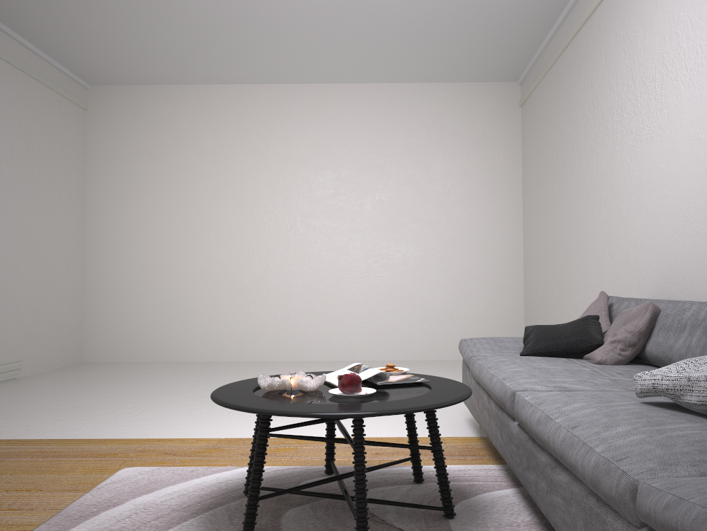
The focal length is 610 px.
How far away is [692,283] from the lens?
10.6ft

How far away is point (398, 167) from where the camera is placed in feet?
23.3

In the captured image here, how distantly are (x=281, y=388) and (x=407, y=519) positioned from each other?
0.63 m

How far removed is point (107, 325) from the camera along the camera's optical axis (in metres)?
7.04

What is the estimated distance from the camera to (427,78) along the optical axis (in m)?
6.98

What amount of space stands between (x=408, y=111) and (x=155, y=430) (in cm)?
478

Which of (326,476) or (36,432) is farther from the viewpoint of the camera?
(36,432)

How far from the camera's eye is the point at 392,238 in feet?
23.2

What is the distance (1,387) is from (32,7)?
3230mm

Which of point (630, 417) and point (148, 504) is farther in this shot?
point (148, 504)

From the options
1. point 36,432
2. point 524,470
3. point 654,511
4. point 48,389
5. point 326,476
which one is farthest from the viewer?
point 48,389

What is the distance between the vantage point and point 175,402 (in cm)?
445

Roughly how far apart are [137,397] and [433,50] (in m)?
4.25

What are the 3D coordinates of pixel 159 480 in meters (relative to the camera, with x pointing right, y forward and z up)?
(-0.92, 2.56, -0.89)

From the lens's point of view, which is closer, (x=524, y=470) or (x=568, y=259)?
(x=524, y=470)

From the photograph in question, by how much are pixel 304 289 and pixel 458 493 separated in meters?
4.85

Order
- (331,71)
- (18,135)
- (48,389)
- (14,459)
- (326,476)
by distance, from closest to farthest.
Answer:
(326,476), (14,459), (48,389), (18,135), (331,71)

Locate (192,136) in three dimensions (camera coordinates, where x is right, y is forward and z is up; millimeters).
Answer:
(-2153, 7116, 1506)

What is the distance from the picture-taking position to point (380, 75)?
6.88m

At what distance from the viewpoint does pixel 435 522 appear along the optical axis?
208 centimetres

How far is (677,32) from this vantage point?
337 centimetres

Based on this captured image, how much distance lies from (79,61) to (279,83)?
6.88 feet

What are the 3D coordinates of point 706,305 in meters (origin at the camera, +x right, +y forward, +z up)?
(1.32, 2.45, -0.16)
